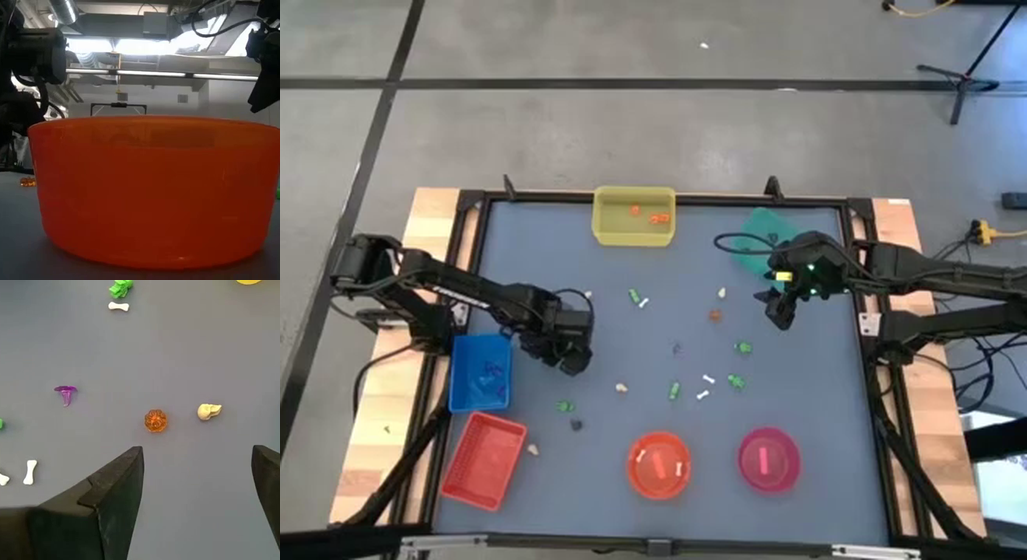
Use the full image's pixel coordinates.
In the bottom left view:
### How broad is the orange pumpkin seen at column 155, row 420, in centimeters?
Looks like 2.2 cm.

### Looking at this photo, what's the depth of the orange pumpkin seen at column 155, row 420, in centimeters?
I'd estimate 25.8 cm.

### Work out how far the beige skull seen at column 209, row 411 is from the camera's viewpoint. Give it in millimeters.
It's 253 mm away.

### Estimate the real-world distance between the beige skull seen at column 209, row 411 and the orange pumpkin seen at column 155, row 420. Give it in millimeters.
I'd say 55 mm.

